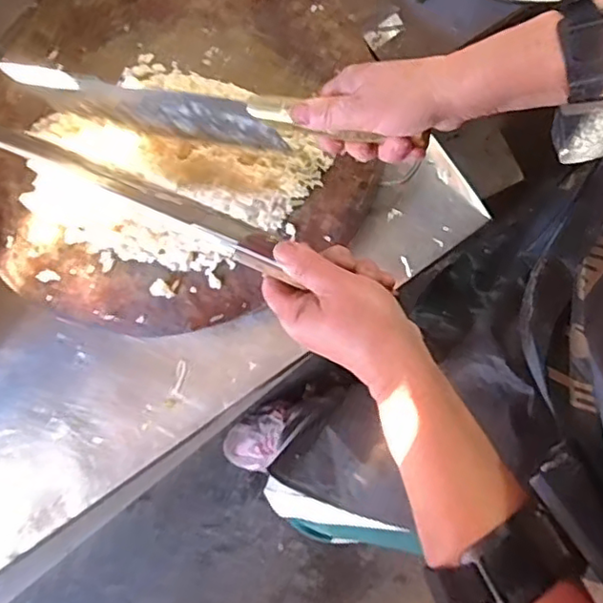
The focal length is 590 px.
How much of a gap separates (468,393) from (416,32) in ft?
1.195

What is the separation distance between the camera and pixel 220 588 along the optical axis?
116.3 cm

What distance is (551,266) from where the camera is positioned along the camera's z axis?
43.7 cm

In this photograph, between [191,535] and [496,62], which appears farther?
[191,535]

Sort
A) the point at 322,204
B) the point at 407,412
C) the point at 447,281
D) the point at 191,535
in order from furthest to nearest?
1. the point at 191,535
2. the point at 447,281
3. the point at 322,204
4. the point at 407,412

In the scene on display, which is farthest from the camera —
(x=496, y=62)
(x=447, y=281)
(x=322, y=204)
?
(x=447, y=281)

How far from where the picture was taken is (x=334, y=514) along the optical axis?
0.600m

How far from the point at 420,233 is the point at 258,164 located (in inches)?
6.63

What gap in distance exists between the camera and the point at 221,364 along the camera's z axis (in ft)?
2.043

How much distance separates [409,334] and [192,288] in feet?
0.838

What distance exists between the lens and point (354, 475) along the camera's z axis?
1.898ft

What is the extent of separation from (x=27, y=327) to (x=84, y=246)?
12.7 cm

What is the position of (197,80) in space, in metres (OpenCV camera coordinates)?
(-0.095, -0.211, 0.565)

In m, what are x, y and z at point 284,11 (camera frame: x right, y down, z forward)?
(-0.018, -0.287, 0.560)

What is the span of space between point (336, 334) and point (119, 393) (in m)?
0.336

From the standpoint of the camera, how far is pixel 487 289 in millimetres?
632

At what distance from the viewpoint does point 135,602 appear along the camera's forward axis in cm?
119.6

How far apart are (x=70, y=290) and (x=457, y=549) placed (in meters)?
0.423

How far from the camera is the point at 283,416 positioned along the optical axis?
1024mm

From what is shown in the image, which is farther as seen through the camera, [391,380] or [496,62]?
[391,380]

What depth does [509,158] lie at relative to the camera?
77.9 cm

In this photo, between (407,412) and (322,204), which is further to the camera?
(322,204)

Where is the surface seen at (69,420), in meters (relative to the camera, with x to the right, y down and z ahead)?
(-0.205, 0.098, 0.665)
